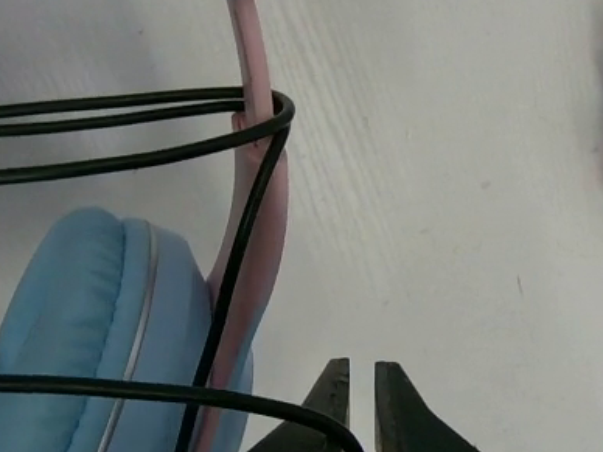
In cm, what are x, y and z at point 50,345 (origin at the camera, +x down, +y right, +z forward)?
(2.4, -4.9, 12.5)

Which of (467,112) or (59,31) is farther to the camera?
(467,112)

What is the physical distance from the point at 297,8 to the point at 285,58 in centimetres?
2.1

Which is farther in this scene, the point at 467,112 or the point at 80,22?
the point at 467,112

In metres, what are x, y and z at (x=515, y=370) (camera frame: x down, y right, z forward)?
(0.084, 0.124, 0.340)

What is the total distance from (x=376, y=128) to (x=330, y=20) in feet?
0.17

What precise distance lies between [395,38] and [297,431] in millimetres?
215

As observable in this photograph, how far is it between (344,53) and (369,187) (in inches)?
2.41

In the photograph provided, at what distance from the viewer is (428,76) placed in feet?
0.92

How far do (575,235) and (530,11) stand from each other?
120mm

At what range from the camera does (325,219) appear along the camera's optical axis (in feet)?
0.96

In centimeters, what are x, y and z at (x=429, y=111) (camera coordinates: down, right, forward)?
(-5.3, 6.0, 28.5)

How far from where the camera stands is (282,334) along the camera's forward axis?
0.30 meters

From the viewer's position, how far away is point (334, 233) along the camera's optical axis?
0.967 feet

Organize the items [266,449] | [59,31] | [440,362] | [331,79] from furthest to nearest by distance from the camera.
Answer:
[440,362], [331,79], [59,31], [266,449]

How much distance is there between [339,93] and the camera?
275mm

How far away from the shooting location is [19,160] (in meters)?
0.26

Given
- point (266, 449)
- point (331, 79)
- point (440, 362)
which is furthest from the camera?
point (440, 362)

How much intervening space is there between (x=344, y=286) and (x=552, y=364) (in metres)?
0.14

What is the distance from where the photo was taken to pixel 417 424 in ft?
0.32

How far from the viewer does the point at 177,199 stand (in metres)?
0.28

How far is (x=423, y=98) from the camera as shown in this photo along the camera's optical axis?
28.3 centimetres

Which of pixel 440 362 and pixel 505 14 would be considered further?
pixel 440 362
